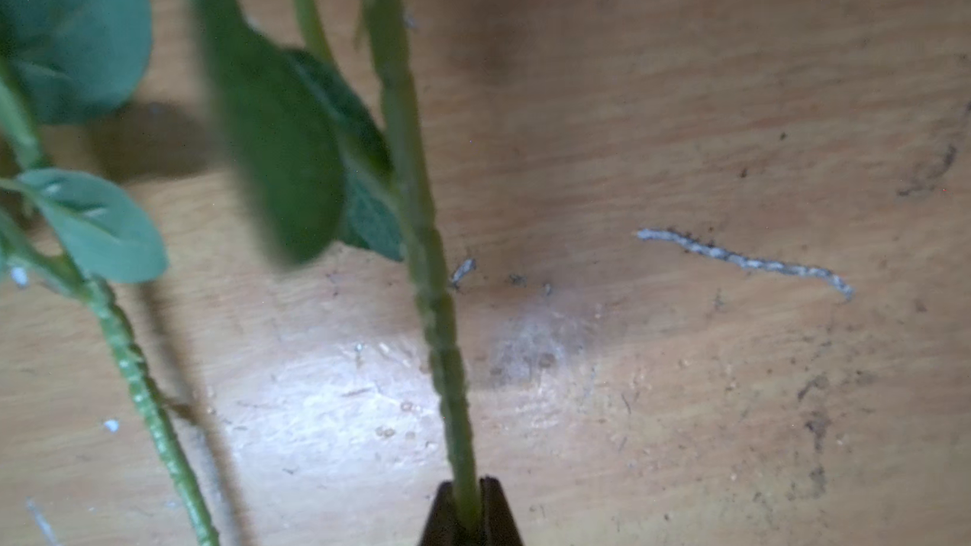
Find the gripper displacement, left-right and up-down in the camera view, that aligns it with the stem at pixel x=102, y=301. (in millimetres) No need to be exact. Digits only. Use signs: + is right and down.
-84, -41
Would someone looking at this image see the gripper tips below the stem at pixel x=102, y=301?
yes
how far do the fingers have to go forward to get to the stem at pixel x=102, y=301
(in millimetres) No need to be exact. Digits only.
17
